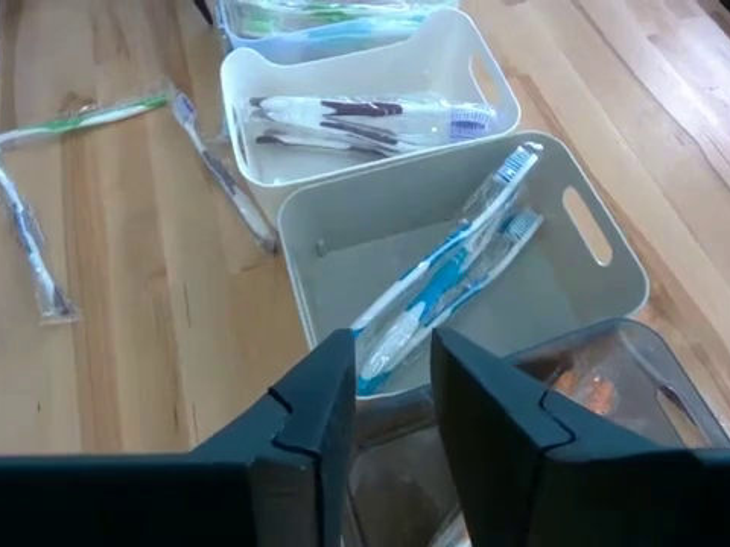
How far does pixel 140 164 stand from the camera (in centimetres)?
42.3

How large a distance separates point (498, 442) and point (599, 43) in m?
0.521

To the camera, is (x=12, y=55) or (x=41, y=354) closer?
(x=41, y=354)

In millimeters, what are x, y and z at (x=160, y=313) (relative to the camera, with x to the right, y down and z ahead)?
(-150, 30, 362)

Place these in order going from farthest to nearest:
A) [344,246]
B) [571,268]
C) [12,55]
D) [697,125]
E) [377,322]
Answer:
[12,55] > [697,125] > [344,246] > [571,268] > [377,322]

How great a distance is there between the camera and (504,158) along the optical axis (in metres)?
0.339

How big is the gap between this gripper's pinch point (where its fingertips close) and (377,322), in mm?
201

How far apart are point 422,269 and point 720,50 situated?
0.404 metres

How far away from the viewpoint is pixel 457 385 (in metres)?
0.091

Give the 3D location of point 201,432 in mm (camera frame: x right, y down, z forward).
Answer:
(-108, 104, 324)

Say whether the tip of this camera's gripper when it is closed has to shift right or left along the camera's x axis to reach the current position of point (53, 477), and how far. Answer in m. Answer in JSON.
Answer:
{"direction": "left", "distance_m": 0.030}

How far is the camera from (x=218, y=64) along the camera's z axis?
0.476 metres

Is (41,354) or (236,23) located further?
(236,23)

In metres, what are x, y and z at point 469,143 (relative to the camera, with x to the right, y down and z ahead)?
(0.067, -0.084, 0.322)

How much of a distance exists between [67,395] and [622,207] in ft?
1.434

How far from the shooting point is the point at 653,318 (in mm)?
355

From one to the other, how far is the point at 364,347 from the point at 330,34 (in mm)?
257

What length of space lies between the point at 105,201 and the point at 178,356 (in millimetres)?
157

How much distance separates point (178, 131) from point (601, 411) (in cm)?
39.8

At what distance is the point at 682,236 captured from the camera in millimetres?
384

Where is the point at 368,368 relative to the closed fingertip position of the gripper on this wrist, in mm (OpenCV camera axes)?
(-6, 41, 197)

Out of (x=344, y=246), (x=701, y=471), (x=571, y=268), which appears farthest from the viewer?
(x=344, y=246)

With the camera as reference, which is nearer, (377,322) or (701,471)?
(701,471)

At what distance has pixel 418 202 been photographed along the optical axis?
35.8 cm

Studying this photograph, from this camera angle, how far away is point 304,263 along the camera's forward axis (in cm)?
35.4

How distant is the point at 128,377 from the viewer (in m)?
0.341

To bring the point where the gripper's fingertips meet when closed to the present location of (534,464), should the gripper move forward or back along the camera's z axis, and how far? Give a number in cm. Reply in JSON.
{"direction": "back", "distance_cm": 4.6}
